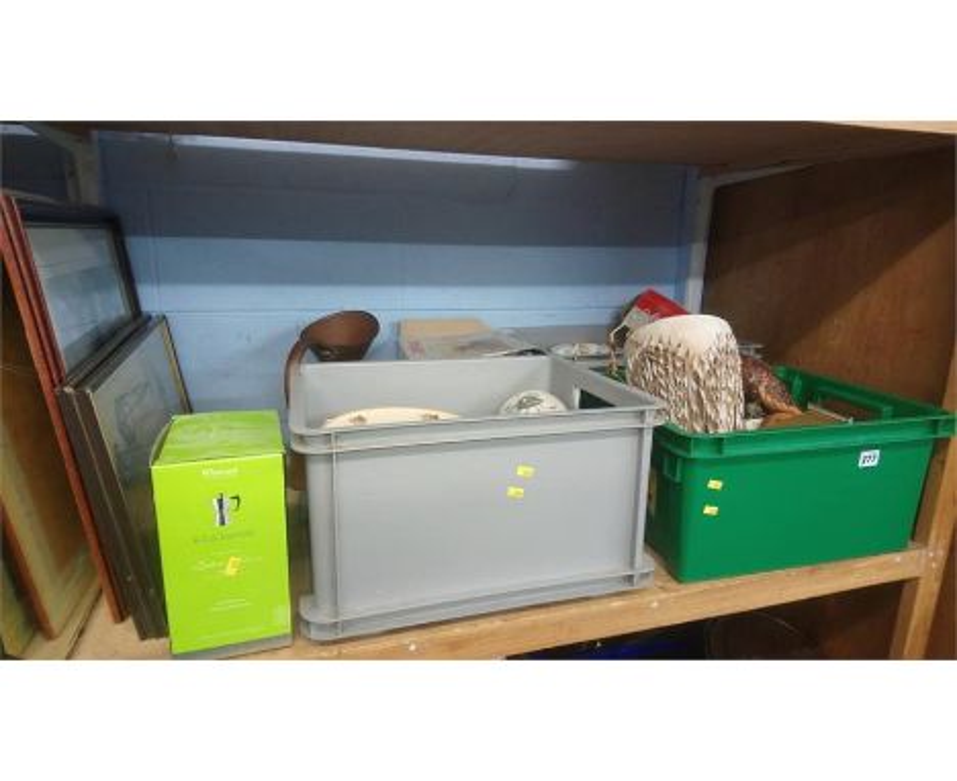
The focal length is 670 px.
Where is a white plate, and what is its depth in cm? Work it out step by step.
Pixel: (387, 416)
Opposite edges: (324, 424), (457, 416)
Size in the image = √((457 - 324)² + (424 - 416)²) = 133 px
Actual size ≈ 17.1 cm
Distance = focal length × actual size / size in the image = 670 × 17.1 / 133 = 86.1 cm
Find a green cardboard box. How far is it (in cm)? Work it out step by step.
Pixel: (223, 532)
Opposite edges: (217, 414), (228, 655)
Size in the image = √((228 - 217)² + (655 - 414)²) = 241 px
Actual size ≈ 24.4 cm
Distance = focal length × actual size / size in the image = 670 × 24.4 / 241 = 67.8 cm
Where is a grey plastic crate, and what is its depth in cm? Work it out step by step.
Pixel: (469, 491)
Opposite edges: (309, 508), (645, 471)
Size in the image = √((645 - 309)² + (508 - 471)²) = 338 px
Actual size ≈ 37.9 cm
Distance = focal length × actual size / size in the image = 670 × 37.9 / 338 = 75.1 cm
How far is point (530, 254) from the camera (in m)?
1.292
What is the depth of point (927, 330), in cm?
93.5
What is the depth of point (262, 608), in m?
0.705
